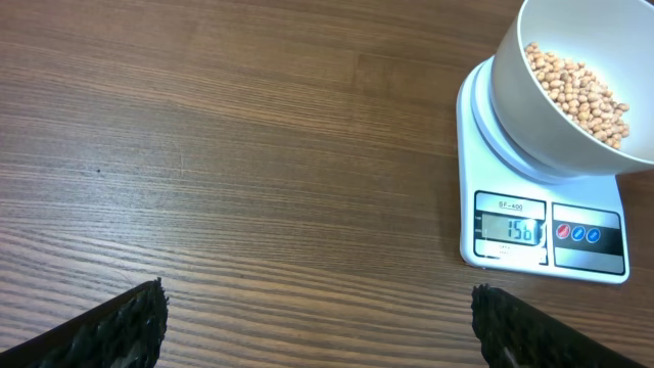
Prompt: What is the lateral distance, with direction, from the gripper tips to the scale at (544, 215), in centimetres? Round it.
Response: Right 19 centimetres.

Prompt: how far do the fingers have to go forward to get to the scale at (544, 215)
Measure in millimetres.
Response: 172 millimetres.

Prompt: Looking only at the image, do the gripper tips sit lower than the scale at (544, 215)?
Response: Yes.

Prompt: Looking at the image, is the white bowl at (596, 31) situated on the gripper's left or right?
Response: Right.

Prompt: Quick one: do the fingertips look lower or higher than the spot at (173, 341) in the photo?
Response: Higher.

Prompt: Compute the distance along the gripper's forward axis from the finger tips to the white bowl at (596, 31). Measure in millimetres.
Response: 258 millimetres.

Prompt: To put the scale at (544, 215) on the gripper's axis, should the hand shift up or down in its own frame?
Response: Down.

